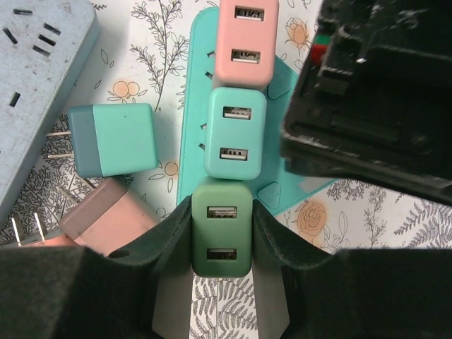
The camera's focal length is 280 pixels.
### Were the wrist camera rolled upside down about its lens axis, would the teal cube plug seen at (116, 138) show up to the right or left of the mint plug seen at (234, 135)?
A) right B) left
A

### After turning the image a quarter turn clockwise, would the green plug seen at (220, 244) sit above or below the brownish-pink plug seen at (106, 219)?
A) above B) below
B

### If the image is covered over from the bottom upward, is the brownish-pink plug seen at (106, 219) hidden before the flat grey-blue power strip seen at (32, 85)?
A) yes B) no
A

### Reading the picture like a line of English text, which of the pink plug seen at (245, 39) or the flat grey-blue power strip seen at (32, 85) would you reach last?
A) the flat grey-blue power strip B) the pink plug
B

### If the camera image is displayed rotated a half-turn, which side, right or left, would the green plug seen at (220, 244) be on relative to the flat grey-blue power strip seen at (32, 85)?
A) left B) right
A

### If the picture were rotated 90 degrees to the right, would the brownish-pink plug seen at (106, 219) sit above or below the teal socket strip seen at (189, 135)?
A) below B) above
B

